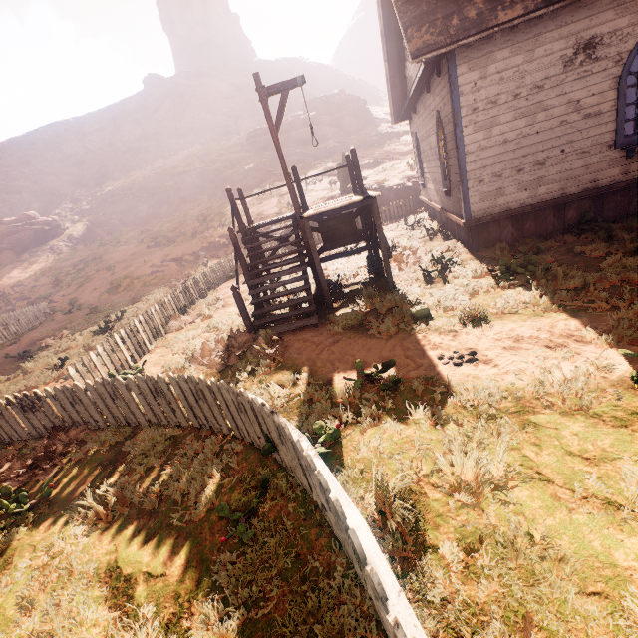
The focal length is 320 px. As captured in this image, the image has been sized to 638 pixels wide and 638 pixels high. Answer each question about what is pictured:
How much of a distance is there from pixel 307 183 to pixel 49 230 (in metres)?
33.9

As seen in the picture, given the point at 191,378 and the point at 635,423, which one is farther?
the point at 191,378

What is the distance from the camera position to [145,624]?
2.71m

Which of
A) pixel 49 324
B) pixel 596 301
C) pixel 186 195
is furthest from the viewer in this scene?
pixel 186 195

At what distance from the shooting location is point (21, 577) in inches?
136

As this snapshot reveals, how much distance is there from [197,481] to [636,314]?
6.47 meters

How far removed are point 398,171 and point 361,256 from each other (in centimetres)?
1497

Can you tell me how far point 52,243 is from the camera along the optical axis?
38.0 m

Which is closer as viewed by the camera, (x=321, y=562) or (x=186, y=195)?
(x=321, y=562)

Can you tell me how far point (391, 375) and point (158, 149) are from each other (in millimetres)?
66975

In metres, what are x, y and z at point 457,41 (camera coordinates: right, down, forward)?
(3.00, -6.03, 6.93)

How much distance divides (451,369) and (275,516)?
3072mm

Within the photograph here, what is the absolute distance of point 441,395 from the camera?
4223 millimetres

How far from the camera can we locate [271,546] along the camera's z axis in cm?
292

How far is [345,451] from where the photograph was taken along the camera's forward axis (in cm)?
385

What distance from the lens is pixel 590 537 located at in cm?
240

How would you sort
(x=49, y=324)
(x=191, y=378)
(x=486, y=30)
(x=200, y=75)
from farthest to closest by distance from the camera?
1. (x=200, y=75)
2. (x=49, y=324)
3. (x=486, y=30)
4. (x=191, y=378)

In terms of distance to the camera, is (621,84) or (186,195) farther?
(186,195)

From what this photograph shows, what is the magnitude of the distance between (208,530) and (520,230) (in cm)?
987

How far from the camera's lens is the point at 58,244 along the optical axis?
124 feet

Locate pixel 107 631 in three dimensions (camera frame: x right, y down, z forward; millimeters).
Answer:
(-1821, 2686, 2742)

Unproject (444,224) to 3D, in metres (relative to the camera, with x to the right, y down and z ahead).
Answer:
(5.11, -3.85, 13.02)

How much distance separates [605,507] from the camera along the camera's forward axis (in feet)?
8.32
